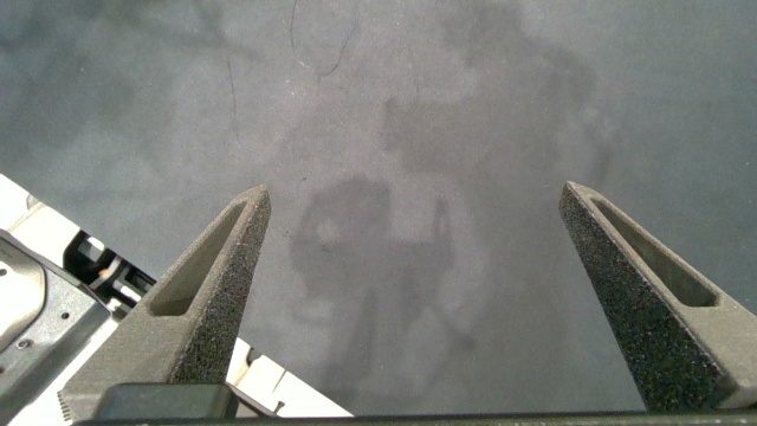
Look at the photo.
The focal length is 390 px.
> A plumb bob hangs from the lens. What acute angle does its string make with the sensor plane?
84 degrees
